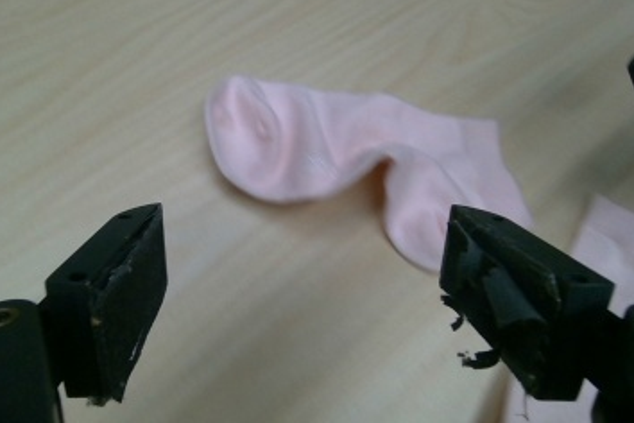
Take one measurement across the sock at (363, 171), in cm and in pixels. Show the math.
Actual span ≈ 17.4 cm
Opposite edges: (208, 132), (526, 212)
Span in the image = sqrt((526 - 208)^2 + (212 - 132)^2) = 328 px
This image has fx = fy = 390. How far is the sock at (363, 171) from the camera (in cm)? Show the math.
Distance = focal length * actual span / span in the image = 390 * 17.4 / 328 = 20.7 cm
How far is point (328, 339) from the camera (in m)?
0.169
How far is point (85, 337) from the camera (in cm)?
6.6
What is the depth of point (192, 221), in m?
0.188
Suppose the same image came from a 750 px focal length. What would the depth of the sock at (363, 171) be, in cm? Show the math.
Distance = focal length * actual span / span in the image = 750 * 17.4 / 328 = 39.8 cm
